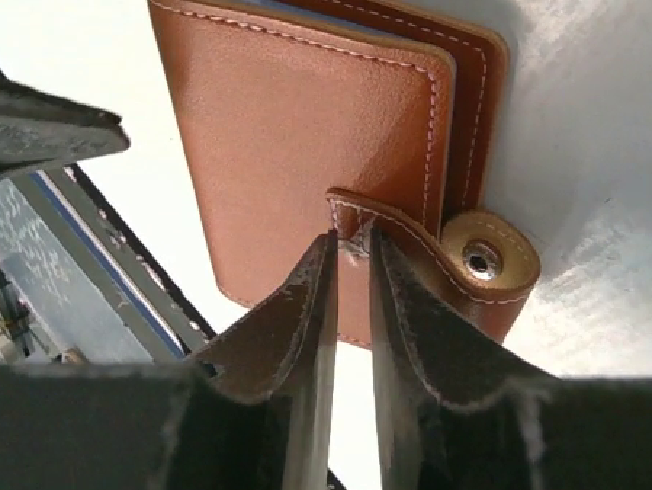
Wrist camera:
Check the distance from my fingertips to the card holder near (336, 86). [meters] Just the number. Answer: 0.042
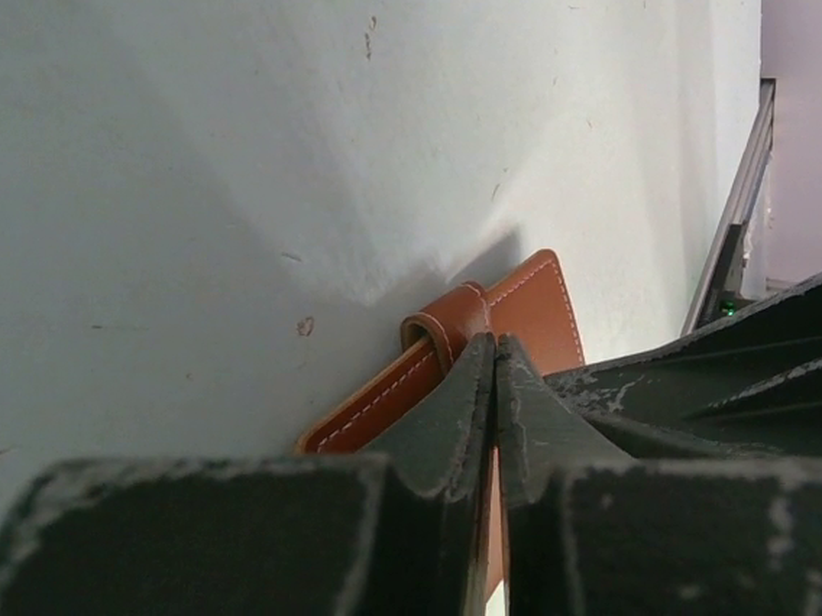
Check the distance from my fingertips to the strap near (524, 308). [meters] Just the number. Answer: 0.027
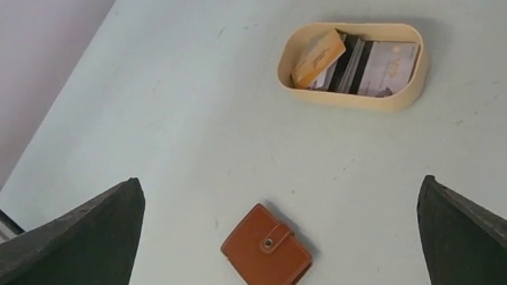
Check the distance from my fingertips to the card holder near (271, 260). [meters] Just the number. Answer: 0.435
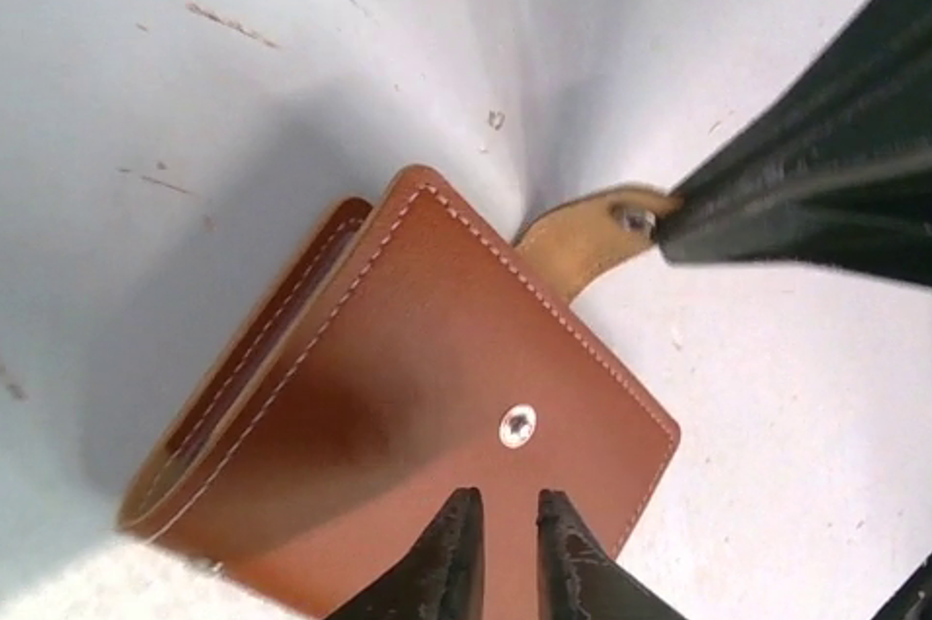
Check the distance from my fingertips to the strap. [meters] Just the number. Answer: 0.066
